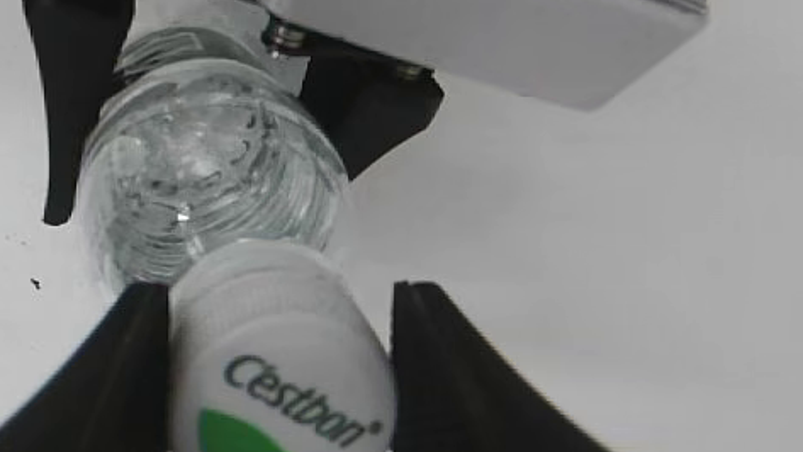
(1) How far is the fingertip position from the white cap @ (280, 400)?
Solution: 1.8 centimeters
